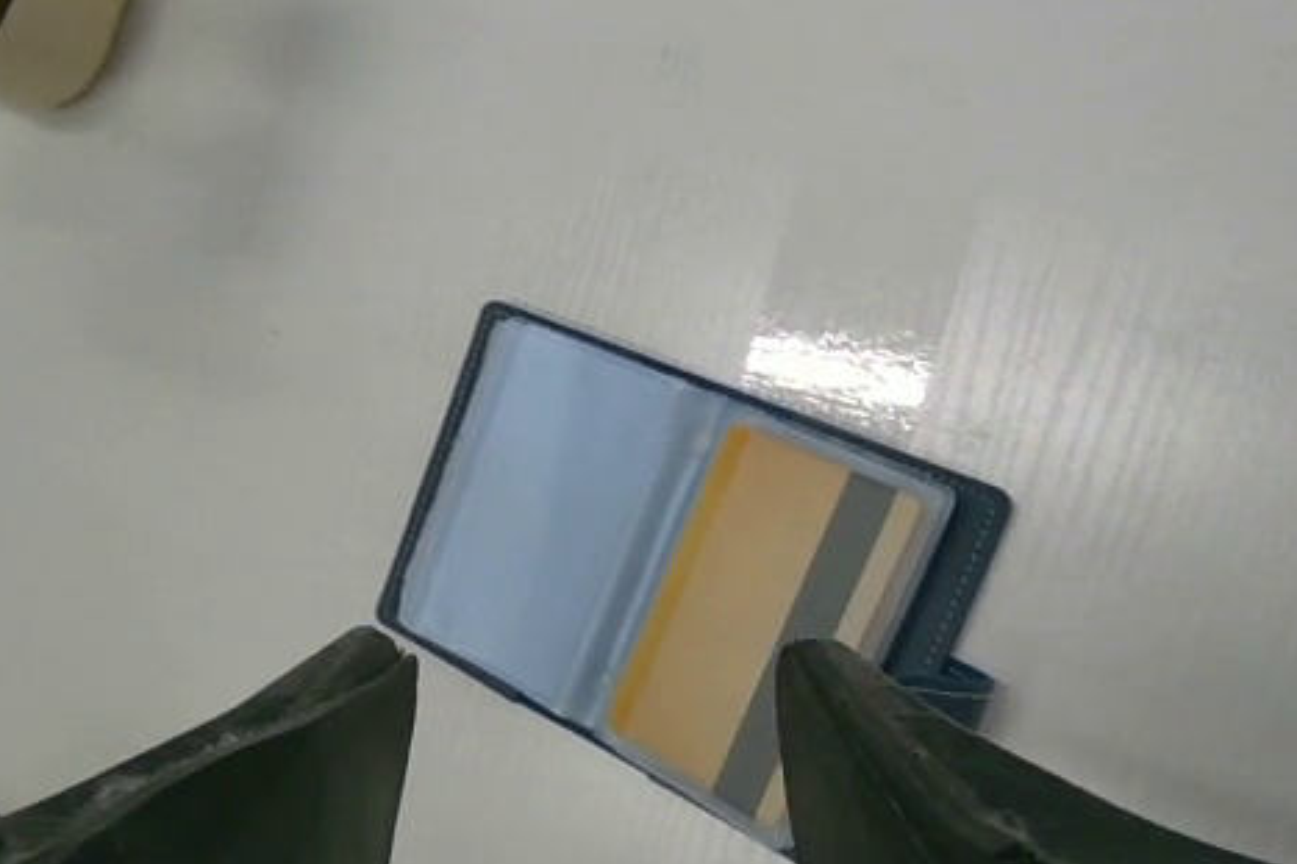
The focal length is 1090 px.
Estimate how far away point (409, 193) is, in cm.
34.2
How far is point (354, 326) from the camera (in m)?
0.35
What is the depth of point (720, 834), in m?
0.28
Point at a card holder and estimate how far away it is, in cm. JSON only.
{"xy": [631, 529], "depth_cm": 29.0}
